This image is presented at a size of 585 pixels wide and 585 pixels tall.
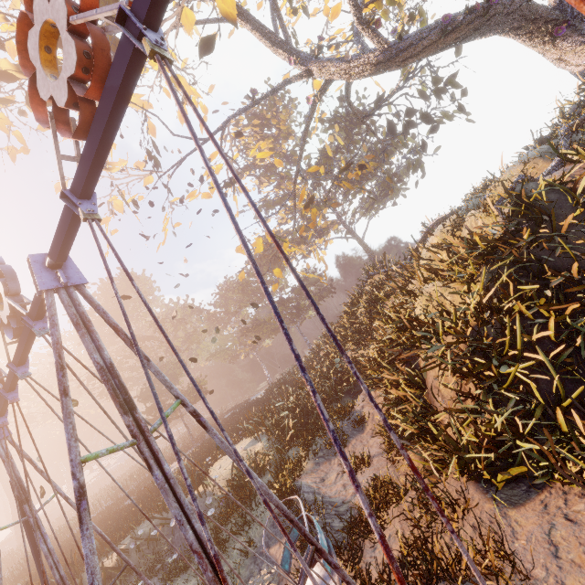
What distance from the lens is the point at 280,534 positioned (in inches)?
305

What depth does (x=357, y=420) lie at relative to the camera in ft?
38.8

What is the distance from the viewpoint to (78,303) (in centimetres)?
298

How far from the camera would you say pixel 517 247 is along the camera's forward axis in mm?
6453

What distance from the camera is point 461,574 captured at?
4.25 meters

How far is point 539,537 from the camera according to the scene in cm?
406

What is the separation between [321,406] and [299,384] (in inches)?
828

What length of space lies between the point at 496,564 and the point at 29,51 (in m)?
7.61

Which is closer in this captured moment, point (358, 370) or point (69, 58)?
point (69, 58)

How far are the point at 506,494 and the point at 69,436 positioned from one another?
6.43 meters

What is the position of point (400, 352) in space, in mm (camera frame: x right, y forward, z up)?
(3197, 8633, -1767)

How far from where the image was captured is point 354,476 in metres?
1.07

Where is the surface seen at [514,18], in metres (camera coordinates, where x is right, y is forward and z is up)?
(8.03, 10.60, 9.92)

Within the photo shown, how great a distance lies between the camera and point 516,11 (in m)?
10.5

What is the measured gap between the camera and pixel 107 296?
44781 millimetres

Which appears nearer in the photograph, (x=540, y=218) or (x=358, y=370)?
(x=540, y=218)

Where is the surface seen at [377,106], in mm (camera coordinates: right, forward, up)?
(4578, 15836, 10071)

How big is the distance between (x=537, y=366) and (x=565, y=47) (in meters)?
13.6

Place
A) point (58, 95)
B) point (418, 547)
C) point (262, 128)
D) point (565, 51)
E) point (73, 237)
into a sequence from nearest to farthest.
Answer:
point (58, 95), point (73, 237), point (418, 547), point (565, 51), point (262, 128)

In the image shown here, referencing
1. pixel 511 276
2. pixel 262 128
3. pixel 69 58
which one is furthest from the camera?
pixel 262 128

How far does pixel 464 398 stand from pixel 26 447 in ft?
269

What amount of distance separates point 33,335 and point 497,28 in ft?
53.6

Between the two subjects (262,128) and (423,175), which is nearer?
(423,175)
